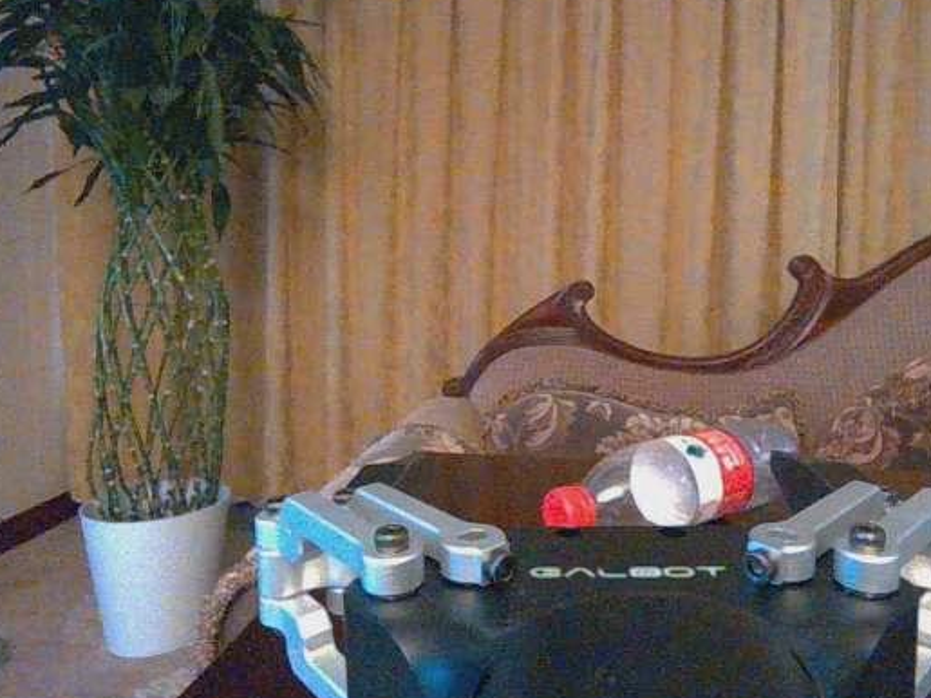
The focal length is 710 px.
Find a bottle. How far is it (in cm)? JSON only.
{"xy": [700, 476], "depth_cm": 46.2}
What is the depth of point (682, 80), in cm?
224.8
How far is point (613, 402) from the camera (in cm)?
159.0
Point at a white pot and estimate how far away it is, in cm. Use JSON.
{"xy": [154, 566], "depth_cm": 165.5}
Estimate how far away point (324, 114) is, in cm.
231.8
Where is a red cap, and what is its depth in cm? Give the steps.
Pixel: (568, 507)
Edge pixels: (543, 506), (595, 506)
Span in the image = 595 − 543 = 52 px
Physical span ≈ 3.2 cm
Depth = focal length × physical span / span in the image = 710 × 3.2 / 52 = 43.7 cm
